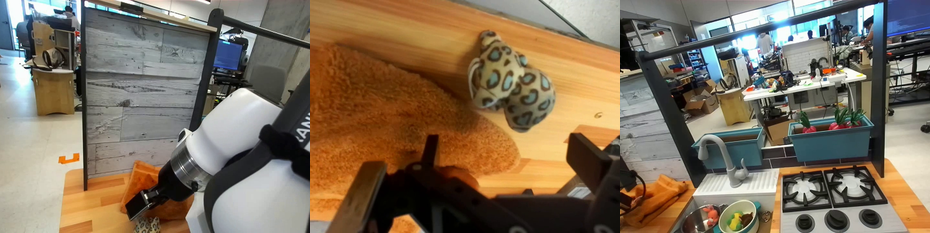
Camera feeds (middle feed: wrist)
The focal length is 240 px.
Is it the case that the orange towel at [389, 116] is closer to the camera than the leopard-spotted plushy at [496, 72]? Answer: nope
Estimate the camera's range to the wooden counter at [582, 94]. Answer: 20.9cm
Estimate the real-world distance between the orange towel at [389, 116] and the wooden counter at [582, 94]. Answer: 16.4cm
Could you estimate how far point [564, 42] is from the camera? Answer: 17.1cm
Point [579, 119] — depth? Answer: 23.1cm
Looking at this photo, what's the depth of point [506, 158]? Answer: 20.0cm
